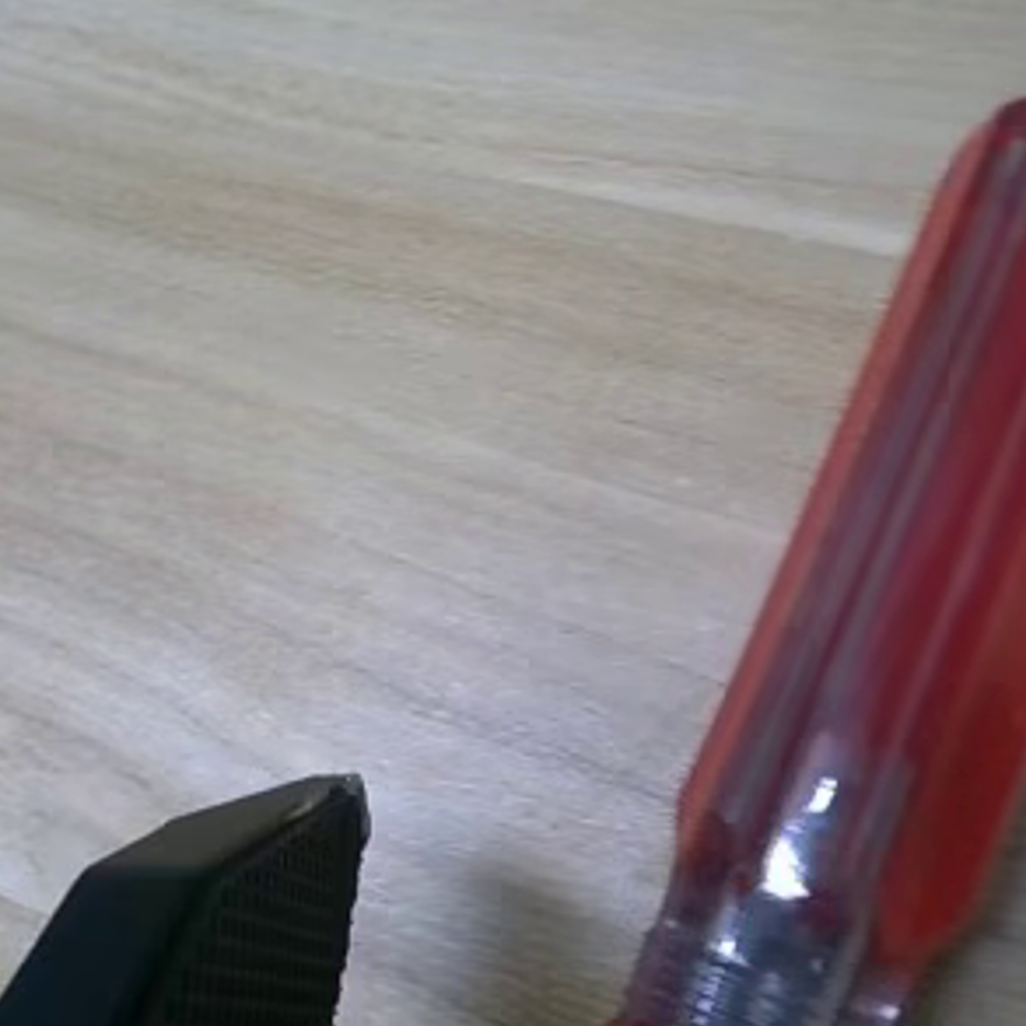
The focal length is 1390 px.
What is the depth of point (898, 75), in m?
0.130
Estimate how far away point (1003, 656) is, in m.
0.100
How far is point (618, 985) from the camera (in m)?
0.116
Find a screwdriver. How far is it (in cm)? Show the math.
Location: (954, 618)
Edge pixels: (695, 763), (984, 881)
Apparent span = √((984 - 695)² + (881 - 763)²) = 312 px
Physical span ≈ 2.3 cm
Depth = focal length × physical span / apparent span = 1390 × 2.3 / 312 = 10.2 cm
